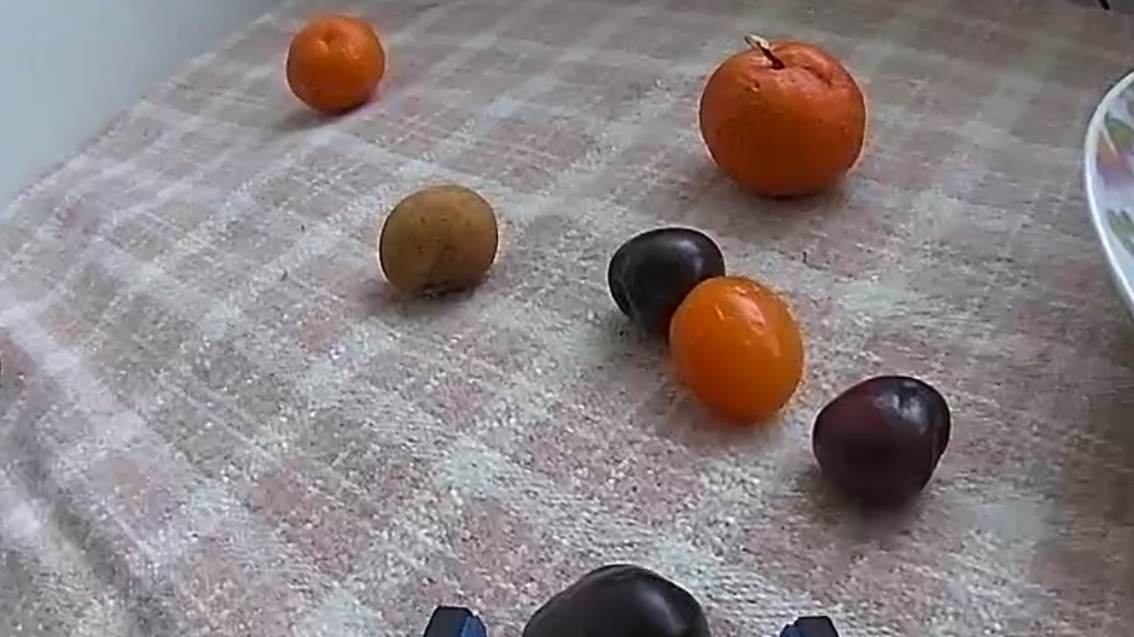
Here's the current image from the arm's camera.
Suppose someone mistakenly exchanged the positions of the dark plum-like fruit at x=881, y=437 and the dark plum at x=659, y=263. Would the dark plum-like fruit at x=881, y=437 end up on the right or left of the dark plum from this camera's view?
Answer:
left
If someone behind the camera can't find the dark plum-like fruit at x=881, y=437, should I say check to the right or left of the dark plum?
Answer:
right
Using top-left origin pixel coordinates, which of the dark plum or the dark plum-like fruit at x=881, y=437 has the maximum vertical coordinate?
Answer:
the dark plum-like fruit
